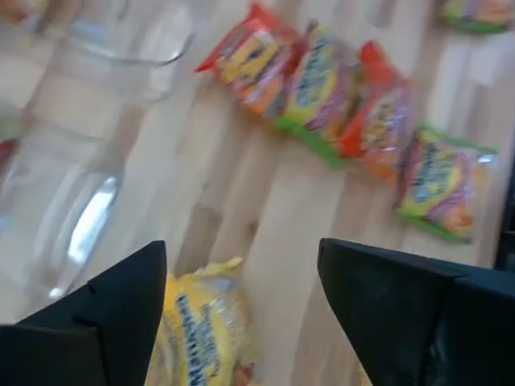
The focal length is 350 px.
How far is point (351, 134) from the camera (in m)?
0.395
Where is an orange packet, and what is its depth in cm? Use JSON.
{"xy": [253, 60], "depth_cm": 41.9}
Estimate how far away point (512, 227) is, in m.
0.451
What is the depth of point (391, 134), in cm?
42.1
